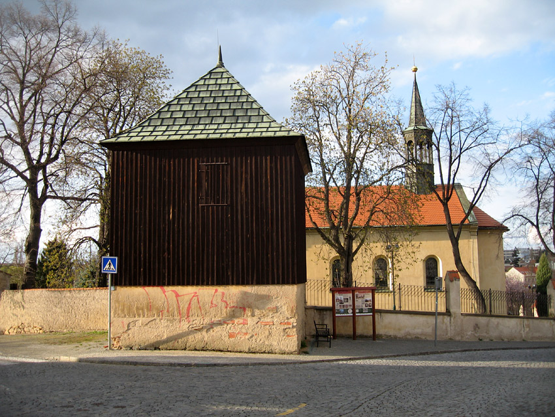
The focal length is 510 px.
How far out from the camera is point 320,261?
110 feet

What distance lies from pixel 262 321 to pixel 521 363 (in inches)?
298

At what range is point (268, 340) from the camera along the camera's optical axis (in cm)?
1470

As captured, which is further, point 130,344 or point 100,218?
point 100,218

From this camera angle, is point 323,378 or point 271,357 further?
point 271,357

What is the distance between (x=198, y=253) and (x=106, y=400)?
7046 millimetres

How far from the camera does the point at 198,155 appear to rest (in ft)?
51.2

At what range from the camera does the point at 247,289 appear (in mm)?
14906

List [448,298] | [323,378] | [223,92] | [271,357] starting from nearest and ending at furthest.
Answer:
[323,378], [271,357], [223,92], [448,298]

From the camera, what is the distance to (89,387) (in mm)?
9453

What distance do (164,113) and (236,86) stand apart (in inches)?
99.2

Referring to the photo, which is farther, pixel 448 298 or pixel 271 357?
pixel 448 298

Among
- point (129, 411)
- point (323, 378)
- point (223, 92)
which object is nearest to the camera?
point (129, 411)

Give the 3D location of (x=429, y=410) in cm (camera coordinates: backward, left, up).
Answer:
(-821, -246, -326)

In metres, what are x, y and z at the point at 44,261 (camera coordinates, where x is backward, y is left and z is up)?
(-37.09, 17.04, -3.90)

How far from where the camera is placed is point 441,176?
26.5 meters

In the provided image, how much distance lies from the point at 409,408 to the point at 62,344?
40.2ft

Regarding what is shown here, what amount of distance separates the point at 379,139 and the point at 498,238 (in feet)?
53.8

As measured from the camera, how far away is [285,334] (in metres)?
14.7

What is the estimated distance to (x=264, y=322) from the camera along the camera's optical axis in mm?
14734

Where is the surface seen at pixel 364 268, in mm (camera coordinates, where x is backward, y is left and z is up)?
(-32531, -5597, -3836)

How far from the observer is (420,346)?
18.0 m

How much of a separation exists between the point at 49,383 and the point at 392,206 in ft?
54.6
